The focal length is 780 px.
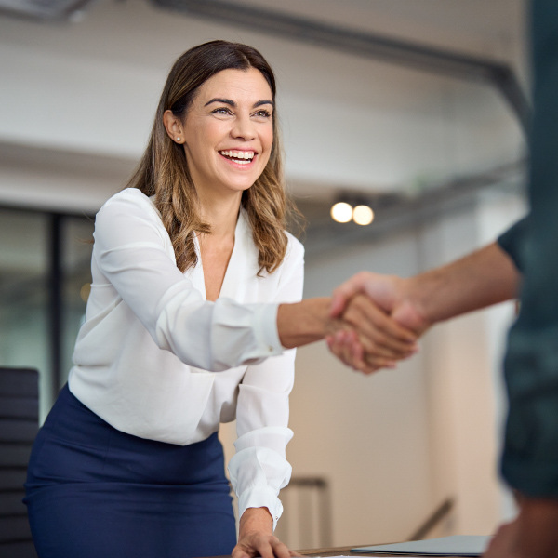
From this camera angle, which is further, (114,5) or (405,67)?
(405,67)

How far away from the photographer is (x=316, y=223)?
6293 mm

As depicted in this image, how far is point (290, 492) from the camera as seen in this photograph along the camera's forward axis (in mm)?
6617

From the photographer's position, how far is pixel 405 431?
20.0 ft

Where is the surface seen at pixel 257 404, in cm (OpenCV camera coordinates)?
(-4, 26, 159)

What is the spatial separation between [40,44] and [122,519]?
3680 millimetres

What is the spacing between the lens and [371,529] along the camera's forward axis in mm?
6082

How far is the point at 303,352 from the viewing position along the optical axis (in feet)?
21.8

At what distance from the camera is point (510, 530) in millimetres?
654

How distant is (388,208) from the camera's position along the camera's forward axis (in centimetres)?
582

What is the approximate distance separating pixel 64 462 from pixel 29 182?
4.16 meters

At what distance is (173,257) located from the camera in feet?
5.04

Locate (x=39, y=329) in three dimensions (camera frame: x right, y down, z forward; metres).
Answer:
(-1.63, 0.34, 5.29)

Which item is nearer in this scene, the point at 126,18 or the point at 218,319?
the point at 218,319

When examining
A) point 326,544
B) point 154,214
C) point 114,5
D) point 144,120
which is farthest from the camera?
point 326,544

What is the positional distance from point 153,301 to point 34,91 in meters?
3.67

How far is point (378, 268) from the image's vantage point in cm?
645

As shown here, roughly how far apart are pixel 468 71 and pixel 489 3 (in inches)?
20.2

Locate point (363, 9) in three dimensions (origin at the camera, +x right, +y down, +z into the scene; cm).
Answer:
(46, -147, 424)

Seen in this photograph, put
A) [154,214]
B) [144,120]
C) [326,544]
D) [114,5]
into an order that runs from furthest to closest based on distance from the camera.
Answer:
1. [326,544]
2. [144,120]
3. [114,5]
4. [154,214]

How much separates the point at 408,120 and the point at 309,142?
81 centimetres

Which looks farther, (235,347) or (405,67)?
(405,67)

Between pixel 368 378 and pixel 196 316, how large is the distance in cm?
525
